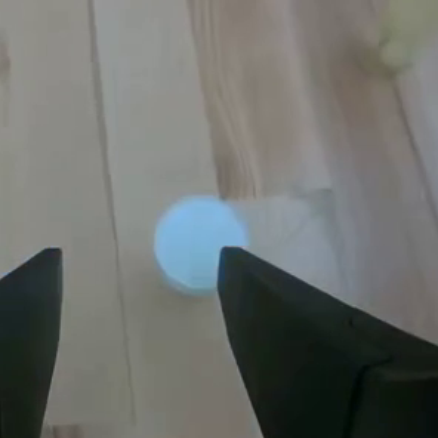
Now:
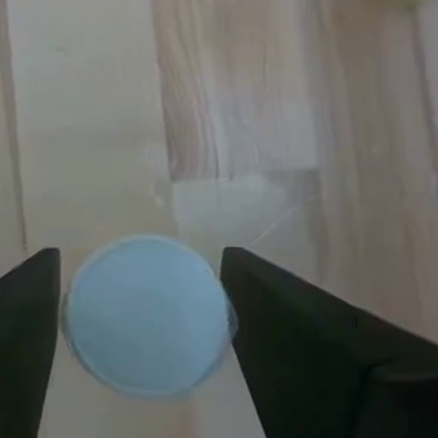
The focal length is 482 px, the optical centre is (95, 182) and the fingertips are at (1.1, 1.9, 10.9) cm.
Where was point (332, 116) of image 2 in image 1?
[338, 151]
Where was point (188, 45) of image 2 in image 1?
[228, 105]
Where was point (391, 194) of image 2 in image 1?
[390, 205]
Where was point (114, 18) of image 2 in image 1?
[175, 89]
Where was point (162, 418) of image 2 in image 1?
[221, 380]
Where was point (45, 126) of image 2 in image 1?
[129, 165]
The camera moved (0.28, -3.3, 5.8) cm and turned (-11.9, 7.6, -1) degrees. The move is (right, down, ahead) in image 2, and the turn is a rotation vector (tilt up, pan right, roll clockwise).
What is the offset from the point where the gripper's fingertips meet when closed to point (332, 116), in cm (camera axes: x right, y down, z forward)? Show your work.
Same point in image 1: (338, 151)
Lens distortion: small
Without the rotation = (338, 151) rotated by (11.9, -7.6, 1) degrees = (270, 56)
Shift in x = 270 - 332 = -62 px
Pixels from centre = 270 - 95 = 175 px
Depth = (focal length · move right - pixels from centre · move ahead) / shift = (482 · 0.28 - 175 · 5.8) / (-62) = (134.96 - 1015) / (-62) = -880.04 / (-62) = 14.2 cm
Right of the camera = (x - centre x) · depth / focal length = (332 - 95) · 14.2 / 482 = 7.0 cm
Down from the camera = (y - centre y) · depth / focal length = (116 - 182) · 14.2 / 482 = -1.9 cm
Offset = (right, down, depth) - fingertips = (7.0, -1.9, 14.2) - (1.1, 1.9, 10.9) = (5.9, -3.8, 3.3) cm
If I closed now, would that point be between the fingertips? no
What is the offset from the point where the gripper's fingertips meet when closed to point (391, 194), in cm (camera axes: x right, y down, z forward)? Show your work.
Same point in image 1: (390, 205)
Lens distortion: small
Without the rotation = (390, 205) rotated by (11.9, -7.6, 1) degrees = (311, 110)
Shift in y = 110 - 194 = -84 px
Pixels from centre = 110 - 182 = -72 px
Depth = (focal length · move down - pixels from centre · move ahead) / shift = (482 · (-3.3) - (-72) · 5.8) / (-84) = (-1590.6 - (-417.6)) / (-84) = -1173 / (-84) = 14.0 cm
Right of the camera = (x - centre x) · depth / focal length = (391 - 95) · 14.0 / 482 = 8.6 cm
Down from the camera = (y - centre y) · depth / focal length = (194 - 182) · 14.0 / 482 = 0.3 cm
Offset = (right, down, depth) - fingertips = (8.6, 0.3, 14.0) - (1.1, 1.9, 10.9) = (7.5, -1.6, 3.1) cm
If I closed now, would that point be between the fingertips? no
